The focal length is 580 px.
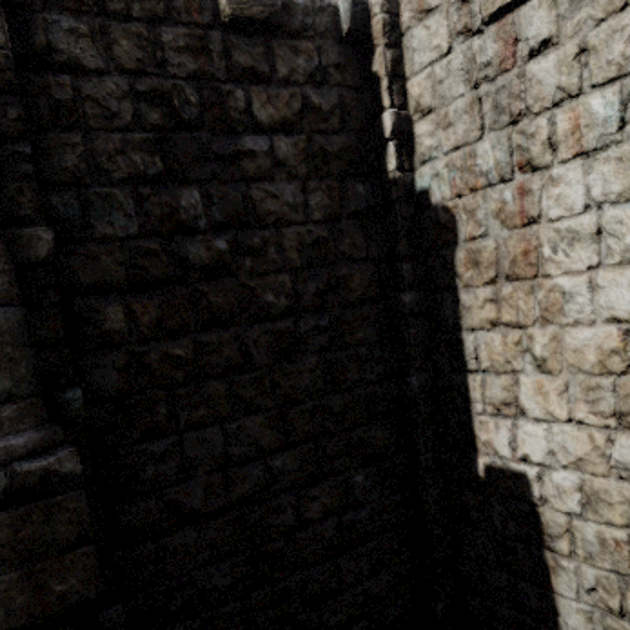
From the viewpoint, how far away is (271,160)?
21.5 ft

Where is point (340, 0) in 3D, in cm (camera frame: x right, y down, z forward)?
(32, -332, 706)

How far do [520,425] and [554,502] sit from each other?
855 mm

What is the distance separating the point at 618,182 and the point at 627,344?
4.35ft

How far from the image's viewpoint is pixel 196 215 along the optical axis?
6.10 metres

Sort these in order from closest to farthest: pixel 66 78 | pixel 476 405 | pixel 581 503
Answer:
pixel 581 503 < pixel 66 78 < pixel 476 405

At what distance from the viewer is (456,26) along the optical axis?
6368 millimetres

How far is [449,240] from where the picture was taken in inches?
261

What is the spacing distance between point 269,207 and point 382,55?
219 cm

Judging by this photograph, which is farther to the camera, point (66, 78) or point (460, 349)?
point (460, 349)

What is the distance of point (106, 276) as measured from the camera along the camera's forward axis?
5.62 metres

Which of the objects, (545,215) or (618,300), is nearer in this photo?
(618,300)

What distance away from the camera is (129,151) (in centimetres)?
585

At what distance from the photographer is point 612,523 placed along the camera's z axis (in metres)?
4.97

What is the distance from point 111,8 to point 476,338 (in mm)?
4641

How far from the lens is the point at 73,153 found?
18.4 feet

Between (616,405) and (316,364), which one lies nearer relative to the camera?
(616,405)

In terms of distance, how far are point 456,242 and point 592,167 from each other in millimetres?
1735

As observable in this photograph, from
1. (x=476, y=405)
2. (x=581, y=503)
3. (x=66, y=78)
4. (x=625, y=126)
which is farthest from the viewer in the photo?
(x=476, y=405)

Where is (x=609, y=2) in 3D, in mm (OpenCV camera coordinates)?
(2334, -2386, 4906)

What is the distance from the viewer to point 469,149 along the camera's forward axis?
20.7 ft

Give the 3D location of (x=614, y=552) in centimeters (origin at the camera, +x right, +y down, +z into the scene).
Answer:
(283, 224, 498)

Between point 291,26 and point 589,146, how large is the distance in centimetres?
343
